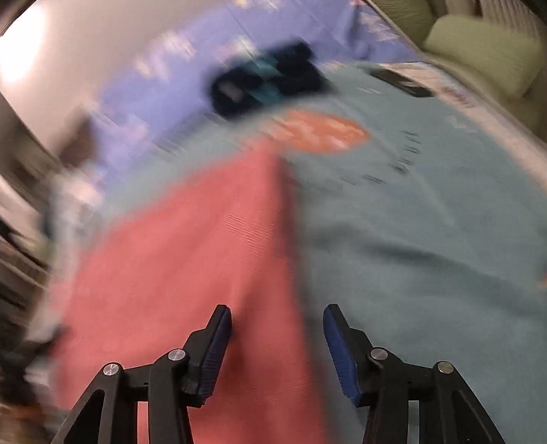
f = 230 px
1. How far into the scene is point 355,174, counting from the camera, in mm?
It's roughly 197 millimetres from the lens.
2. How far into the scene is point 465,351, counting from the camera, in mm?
It's roughly 81 millimetres from the lens.
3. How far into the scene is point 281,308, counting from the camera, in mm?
It's roughly 130 millimetres from the lens.
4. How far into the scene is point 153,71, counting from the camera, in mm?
It's roughly 882 millimetres from the lens.
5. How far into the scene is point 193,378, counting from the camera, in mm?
It's roughly 63 millimetres from the lens.
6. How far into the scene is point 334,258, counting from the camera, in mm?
It's roughly 146 millimetres from the lens.
